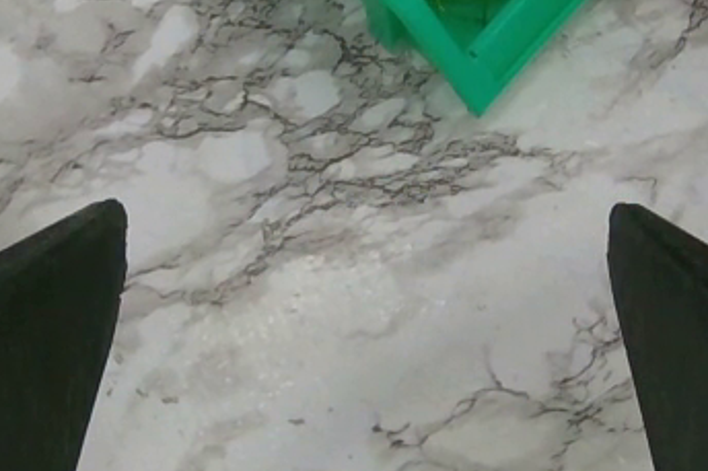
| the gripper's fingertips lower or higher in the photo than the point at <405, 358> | higher |
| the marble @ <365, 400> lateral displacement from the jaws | left by 0.009 m |
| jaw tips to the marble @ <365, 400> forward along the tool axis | 0.045 m |
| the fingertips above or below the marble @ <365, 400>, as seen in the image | above |
